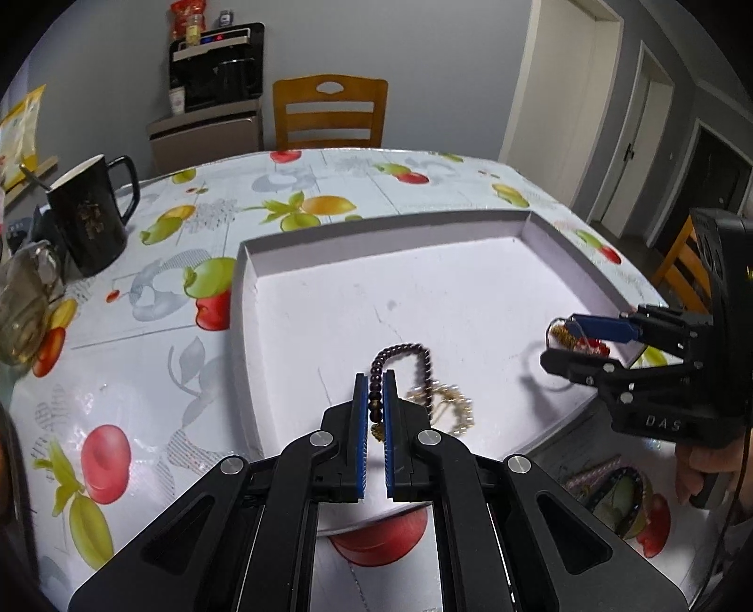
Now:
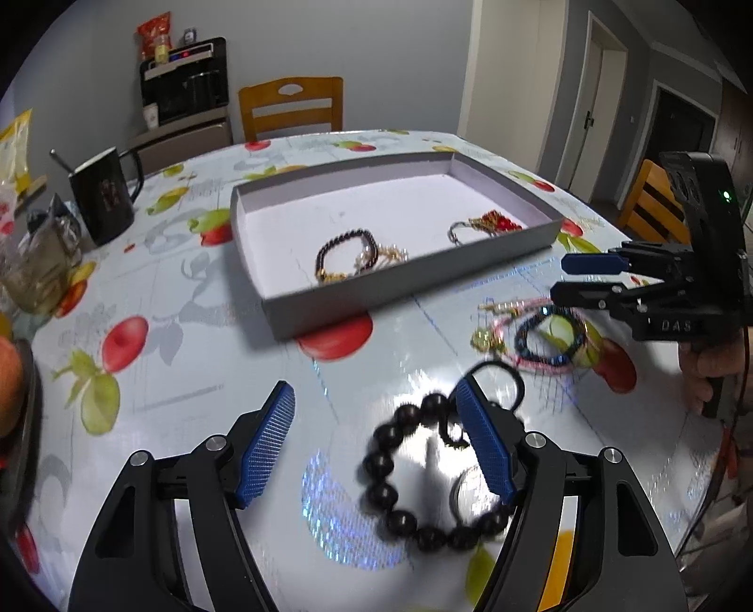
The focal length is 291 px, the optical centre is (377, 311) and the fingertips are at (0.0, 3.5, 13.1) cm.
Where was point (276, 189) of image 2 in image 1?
[302, 248]
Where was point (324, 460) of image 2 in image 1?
out of view
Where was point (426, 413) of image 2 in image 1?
out of view
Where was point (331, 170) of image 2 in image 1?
[379, 227]
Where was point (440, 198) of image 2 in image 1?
[512, 282]
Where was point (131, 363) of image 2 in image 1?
[116, 500]
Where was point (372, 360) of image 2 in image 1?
[422, 568]
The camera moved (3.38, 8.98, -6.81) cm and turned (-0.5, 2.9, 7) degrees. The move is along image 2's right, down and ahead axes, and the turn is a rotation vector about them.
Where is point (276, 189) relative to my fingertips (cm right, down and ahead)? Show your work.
In image 1: (302, 248)
Lens distortion: too large to triangulate
Depth ≈ 28.0 cm
Right of the camera ≈ -10.8 cm
Down from the camera ≈ -13.2 cm
From the fingertips = (right, down, depth) − fingertips = (-10.8, -13.2, 28.0) − (0.0, 3.5, 13.1) = (-10.8, -16.7, 14.9) cm
If I closed now, would that point be between the fingertips? no
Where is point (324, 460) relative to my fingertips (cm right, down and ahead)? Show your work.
In image 1: out of view, so can't triangulate
Depth ≈ 12.5 cm
Right of the camera ≈ -2.5 cm
Down from the camera ≈ 7.2 cm
From the fingertips = (right, down, depth) − fingertips = (-2.5, 7.2, 12.5) − (0.0, 3.5, 13.1) = (-2.5, 3.7, -0.6) cm
If I closed now, would that point be between the fingertips? no
